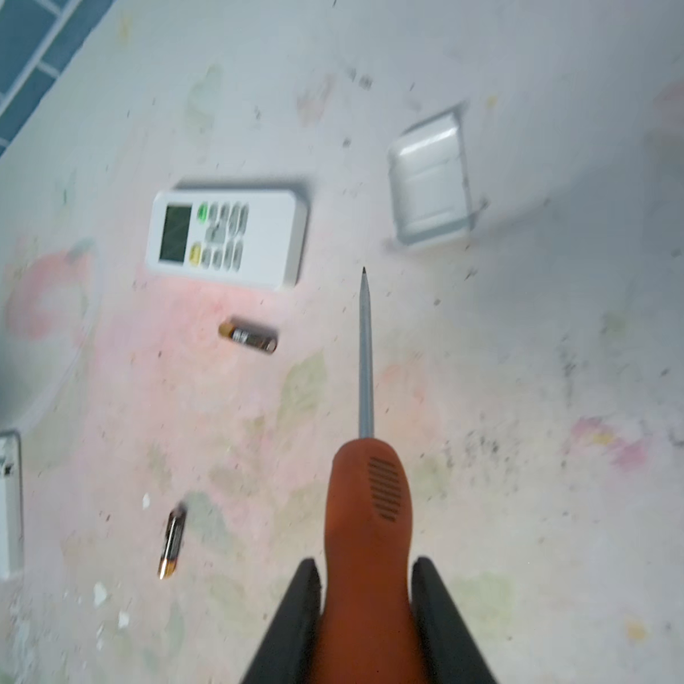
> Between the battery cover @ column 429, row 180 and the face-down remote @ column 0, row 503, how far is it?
48.6 cm.
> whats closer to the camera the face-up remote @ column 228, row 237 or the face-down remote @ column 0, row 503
The face-up remote.
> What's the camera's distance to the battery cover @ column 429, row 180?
19.9 cm.
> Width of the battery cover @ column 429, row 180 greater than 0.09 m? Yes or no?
No.
